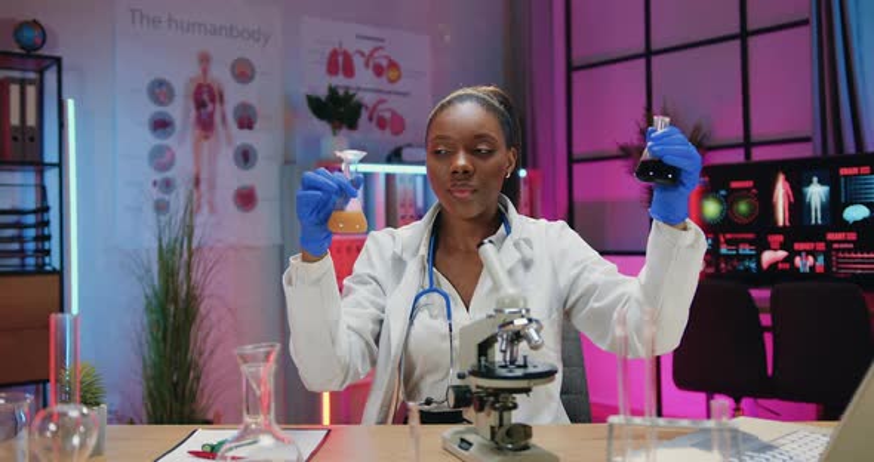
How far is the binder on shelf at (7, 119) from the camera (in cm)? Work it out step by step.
Edges: (9, 78), (8, 161)
Actual span ≈ 35.1 cm
Span in the image = sqrt((9 - 8)^2 + (161 - 78)^2) = 83 px
Focal length ≈ 780 px
Depth = focal length * actual span / span in the image = 780 * 35.1 / 83 = 329.9 cm
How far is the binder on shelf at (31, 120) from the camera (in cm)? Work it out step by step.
Edges: (29, 78), (33, 160)
Actual span ≈ 35.2 cm
Span in the image = sqrt((33 - 29)^2 + (160 - 78)^2) = 82 px
Depth = focal length * actual span / span in the image = 780 * 35.2 / 82 = 334.8 cm
